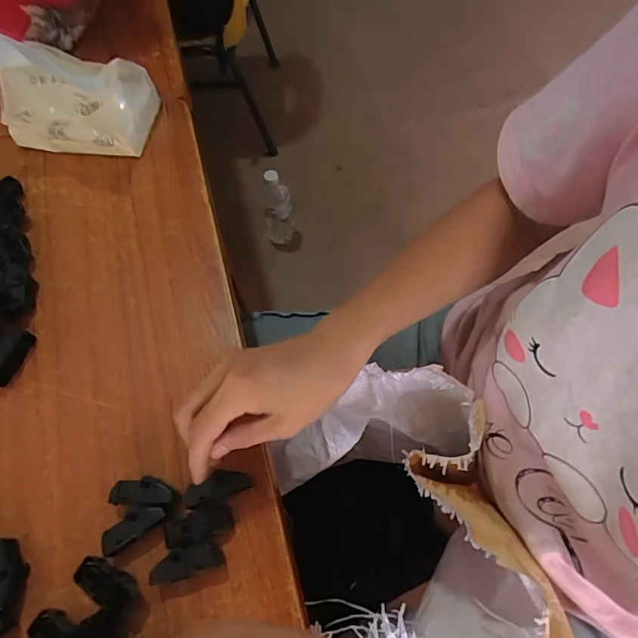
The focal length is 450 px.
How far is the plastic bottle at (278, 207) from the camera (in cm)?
104.8
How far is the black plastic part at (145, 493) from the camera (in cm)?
31.9
